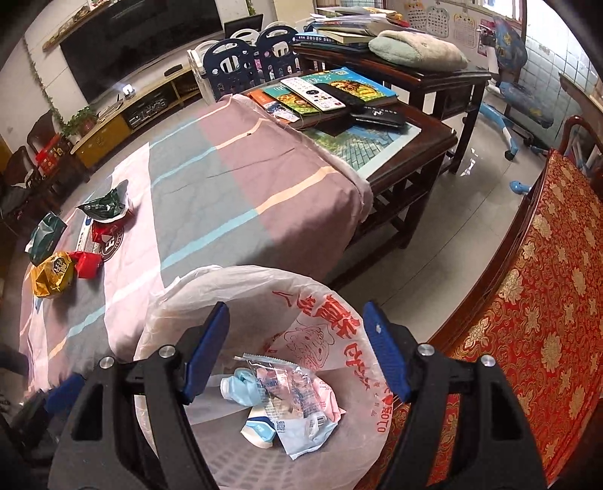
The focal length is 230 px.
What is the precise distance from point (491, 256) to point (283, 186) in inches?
33.40

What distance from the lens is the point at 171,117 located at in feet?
5.947

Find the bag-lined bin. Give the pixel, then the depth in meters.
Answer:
[339,301], 0.213 meters

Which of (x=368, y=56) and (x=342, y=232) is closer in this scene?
(x=342, y=232)

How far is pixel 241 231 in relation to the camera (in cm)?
29.1

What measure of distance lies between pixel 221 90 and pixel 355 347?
169.0 cm

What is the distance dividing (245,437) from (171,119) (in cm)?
243.9

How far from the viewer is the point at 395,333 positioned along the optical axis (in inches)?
3.32

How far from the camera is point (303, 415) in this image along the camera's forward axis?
0.234m

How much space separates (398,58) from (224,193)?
481 millimetres

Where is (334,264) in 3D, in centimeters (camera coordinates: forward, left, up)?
(35.2, -5.5, -2.9)

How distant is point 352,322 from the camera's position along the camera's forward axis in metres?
0.202

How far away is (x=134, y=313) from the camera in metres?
0.249

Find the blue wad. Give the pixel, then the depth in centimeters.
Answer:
(241, 386), 28.1 centimeters

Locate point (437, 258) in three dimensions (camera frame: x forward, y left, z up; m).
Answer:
(0.708, -0.487, -0.047)

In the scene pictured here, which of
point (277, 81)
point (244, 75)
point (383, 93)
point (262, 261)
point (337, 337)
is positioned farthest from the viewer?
point (244, 75)

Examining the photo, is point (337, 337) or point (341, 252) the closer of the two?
point (337, 337)

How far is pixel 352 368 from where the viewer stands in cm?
20.7

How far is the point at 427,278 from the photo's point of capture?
0.678 metres
